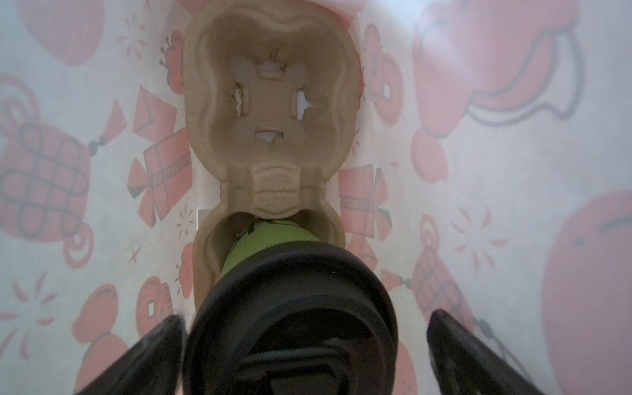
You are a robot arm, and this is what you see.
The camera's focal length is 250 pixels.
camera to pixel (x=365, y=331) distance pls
The depth is 8.7 cm.
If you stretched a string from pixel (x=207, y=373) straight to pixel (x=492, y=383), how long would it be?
About 8.1 cm.
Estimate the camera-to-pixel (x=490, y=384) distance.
It's 7.0 cm away.
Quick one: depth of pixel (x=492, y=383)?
Roughly 6.9 cm from the viewpoint.
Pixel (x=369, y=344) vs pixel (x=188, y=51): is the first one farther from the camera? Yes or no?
no
